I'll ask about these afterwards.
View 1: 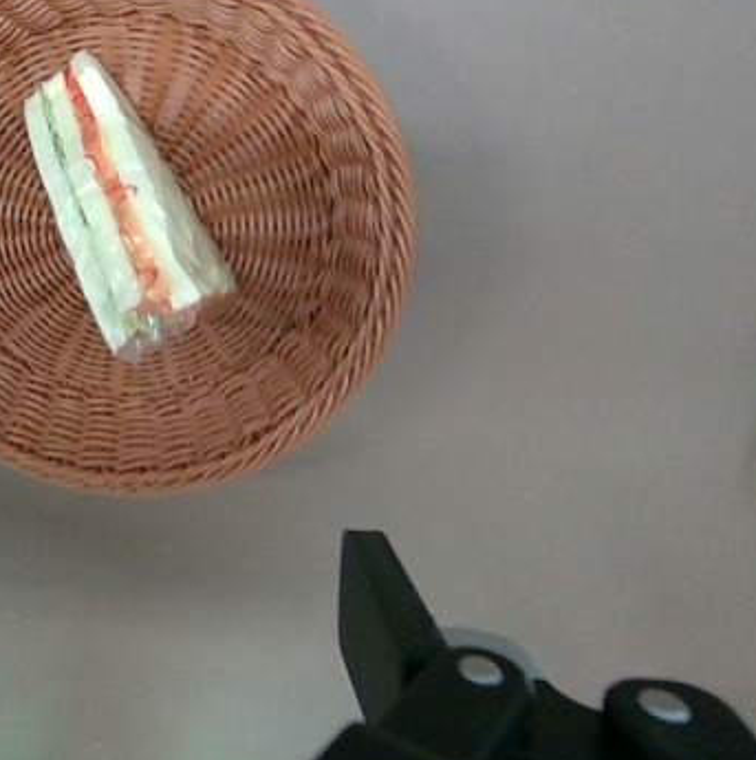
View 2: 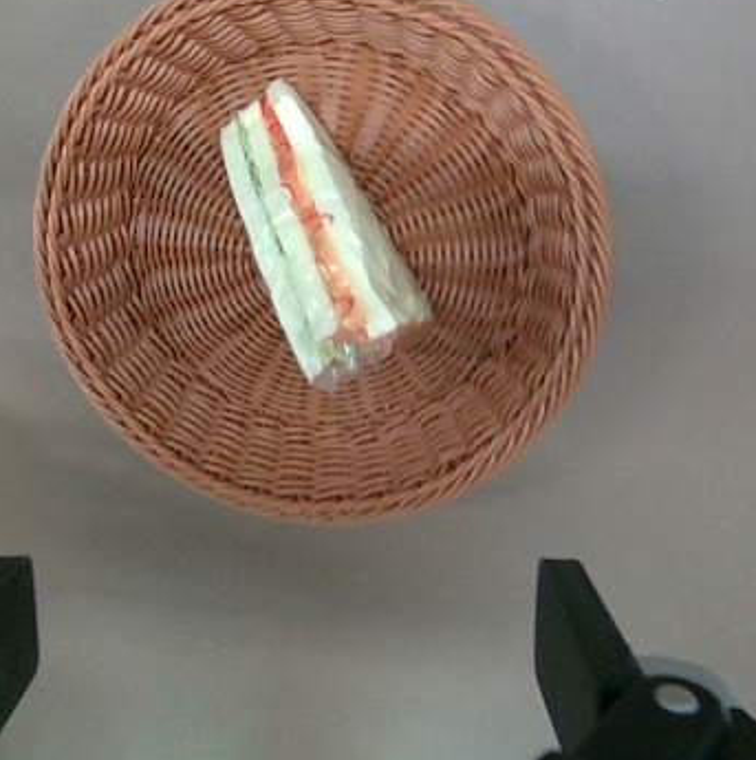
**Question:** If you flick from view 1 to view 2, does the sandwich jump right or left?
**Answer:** right

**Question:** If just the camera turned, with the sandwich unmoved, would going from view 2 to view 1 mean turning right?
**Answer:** yes

